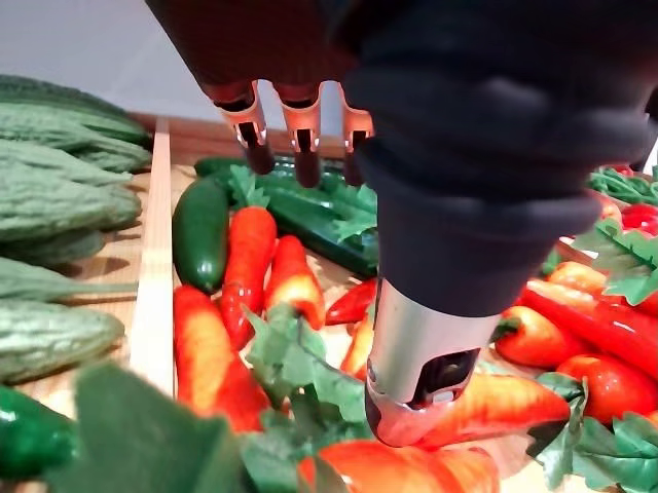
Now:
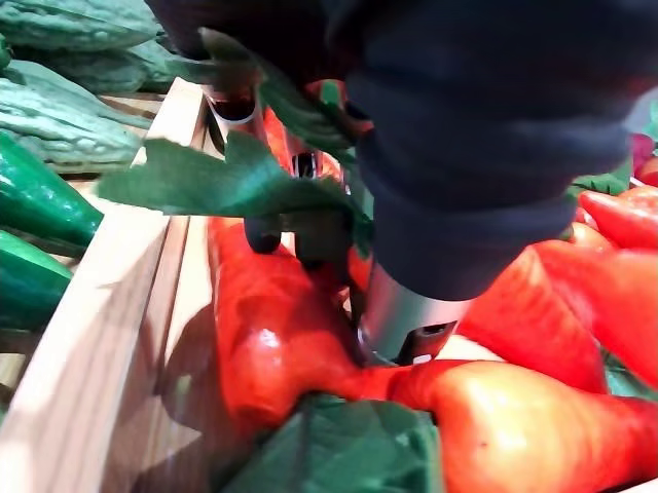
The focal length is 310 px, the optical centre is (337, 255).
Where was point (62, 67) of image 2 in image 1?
[21, 250]
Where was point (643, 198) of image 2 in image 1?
[570, 277]
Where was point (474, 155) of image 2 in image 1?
on the gripper
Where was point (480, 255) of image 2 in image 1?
on the gripper
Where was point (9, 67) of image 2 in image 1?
out of view
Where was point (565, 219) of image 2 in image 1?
on the gripper
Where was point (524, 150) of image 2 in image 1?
on the gripper
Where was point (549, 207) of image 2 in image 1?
on the gripper
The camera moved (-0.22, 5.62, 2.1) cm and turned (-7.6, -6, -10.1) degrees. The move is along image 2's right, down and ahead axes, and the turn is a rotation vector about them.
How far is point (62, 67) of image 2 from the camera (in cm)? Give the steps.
Match in image 1: (21, 250)
Lens distortion: small
With the camera's turn undone = (21, 250) rotated by (7.6, 6, 10.1) degrees = (84, 162)
Parallax in y = 162 - 67 = 95 px
Pixels from centre = 162 - 255 = -93 px
Depth = (focal length * move down - pixels from centre * move ahead) / parallax = (310 * 5.62 - (-93) * 2.1) / 95 = (1742.2 - (-195.3)) / 95 = 1937.5 / 95 = 20.4 cm
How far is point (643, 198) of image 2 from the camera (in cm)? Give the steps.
Match in image 1: (570, 277)
Lens distortion: small
With the camera's turn undone = (570, 277) rotated by (7.6, 6, 10.1) degrees = (618, 283)
Parallax in y = 283 - 198 = 85 px
Pixels from centre = 283 - 255 = 28 px
Depth = (focal length * move down - pixels from centre * move ahead) / parallax = (310 * 5.62 - 28 * 2.1) / 85 = (1742.2 - 58.8) / 85 = 1683.4 / 85 = 19.8 cm
